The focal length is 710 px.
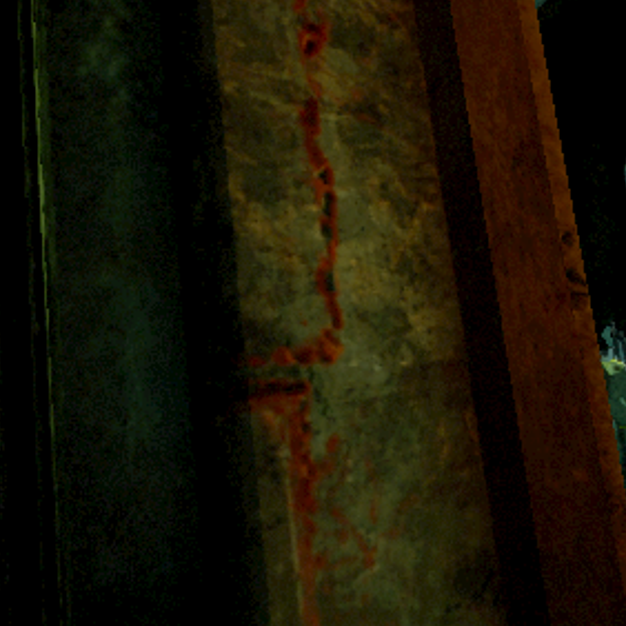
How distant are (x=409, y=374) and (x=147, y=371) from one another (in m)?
0.26

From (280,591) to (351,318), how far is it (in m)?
0.24

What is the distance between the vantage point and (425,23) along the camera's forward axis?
3.15 feet

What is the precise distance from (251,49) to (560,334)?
0.49 meters

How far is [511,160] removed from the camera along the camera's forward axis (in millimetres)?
914

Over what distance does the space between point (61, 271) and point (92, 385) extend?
128mm

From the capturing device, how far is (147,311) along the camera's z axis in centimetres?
74

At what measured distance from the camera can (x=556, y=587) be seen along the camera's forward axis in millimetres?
756

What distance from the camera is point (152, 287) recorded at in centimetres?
74

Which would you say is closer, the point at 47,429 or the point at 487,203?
the point at 487,203

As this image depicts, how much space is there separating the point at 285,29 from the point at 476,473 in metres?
0.46

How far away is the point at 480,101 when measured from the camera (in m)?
0.92

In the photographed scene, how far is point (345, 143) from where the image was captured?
69 centimetres

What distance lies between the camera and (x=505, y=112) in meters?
0.93

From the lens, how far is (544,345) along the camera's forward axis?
0.85 metres

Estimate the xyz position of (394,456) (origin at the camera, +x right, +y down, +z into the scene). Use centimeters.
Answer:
(7, 13, 62)

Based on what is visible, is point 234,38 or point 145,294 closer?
point 234,38

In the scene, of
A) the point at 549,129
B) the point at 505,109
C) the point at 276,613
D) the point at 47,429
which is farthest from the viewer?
the point at 47,429

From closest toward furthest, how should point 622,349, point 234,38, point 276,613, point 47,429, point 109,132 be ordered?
point 276,613
point 234,38
point 109,132
point 47,429
point 622,349

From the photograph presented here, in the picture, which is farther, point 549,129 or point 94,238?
point 549,129

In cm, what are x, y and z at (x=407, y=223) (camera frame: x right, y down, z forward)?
(9, -9, 69)

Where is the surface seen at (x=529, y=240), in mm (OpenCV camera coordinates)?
(278, -90, 887)

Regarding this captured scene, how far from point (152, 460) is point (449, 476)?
0.28 metres
